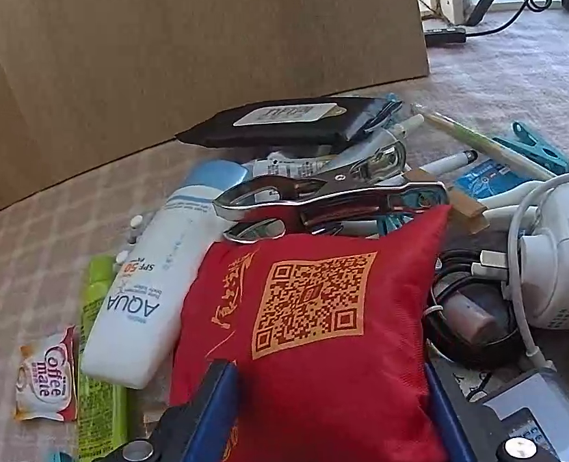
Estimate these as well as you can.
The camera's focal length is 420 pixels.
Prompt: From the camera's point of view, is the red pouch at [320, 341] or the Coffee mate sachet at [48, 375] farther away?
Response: In this photo, of the Coffee mate sachet at [48, 375] and the red pouch at [320, 341], the more distant one is the Coffee mate sachet.

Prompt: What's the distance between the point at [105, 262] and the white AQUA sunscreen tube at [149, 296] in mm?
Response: Measured point to point, the point at [105, 262] and the white AQUA sunscreen tube at [149, 296] are 91 mm apart.

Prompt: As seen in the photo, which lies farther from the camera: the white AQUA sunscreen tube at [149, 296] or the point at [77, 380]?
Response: Looking at the white AQUA sunscreen tube at [149, 296] and the point at [77, 380], the one further back is the point at [77, 380].

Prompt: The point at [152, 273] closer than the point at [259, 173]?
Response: Yes.

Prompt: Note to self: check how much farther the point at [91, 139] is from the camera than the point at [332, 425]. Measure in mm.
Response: Measured from the camera, the point at [91, 139] sits behind the point at [332, 425] by 274 mm.

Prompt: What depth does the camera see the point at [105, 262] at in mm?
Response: The point at [105, 262] sits 250 mm from the camera.

